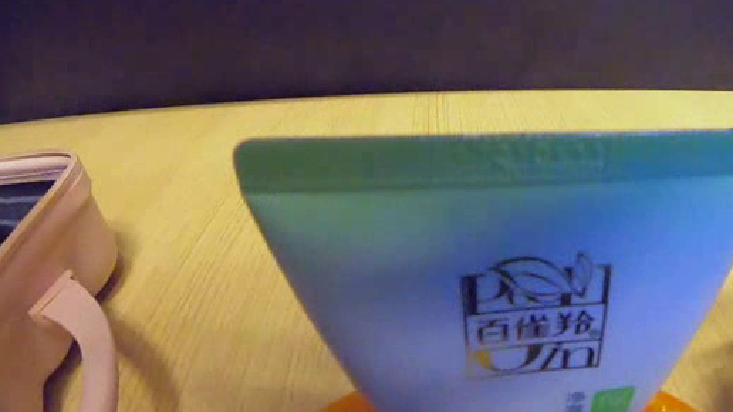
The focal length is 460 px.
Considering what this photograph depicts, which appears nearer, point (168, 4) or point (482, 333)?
point (482, 333)

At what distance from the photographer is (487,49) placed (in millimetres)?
397

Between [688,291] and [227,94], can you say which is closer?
[688,291]

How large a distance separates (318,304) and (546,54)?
423mm

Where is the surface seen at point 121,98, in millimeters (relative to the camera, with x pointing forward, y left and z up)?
(473, 302, 127)

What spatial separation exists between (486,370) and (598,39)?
432 mm

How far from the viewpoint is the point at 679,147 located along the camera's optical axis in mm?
39

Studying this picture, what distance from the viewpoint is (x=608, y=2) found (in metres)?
0.339

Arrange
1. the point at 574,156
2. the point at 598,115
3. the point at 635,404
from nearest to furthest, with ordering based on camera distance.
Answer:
the point at 574,156
the point at 635,404
the point at 598,115

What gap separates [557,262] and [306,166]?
1.18 inches

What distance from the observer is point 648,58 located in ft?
1.241

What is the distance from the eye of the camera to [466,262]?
0.049m

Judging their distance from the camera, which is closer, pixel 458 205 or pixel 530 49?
pixel 458 205

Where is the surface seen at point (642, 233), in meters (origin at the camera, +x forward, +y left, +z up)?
(0.043, -0.030, -0.004)

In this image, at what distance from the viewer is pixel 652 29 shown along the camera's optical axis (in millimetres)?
350

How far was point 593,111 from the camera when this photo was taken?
0.385m

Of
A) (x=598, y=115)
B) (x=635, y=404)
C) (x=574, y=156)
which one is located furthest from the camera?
(x=598, y=115)

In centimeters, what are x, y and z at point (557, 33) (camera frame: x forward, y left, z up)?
(37.5, -17.5, 18.8)

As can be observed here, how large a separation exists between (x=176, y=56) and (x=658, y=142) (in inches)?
18.96

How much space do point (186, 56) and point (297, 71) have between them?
0.124 meters

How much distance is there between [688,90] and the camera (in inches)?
15.68

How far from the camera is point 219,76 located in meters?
0.446

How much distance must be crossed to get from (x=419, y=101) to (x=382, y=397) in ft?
1.293
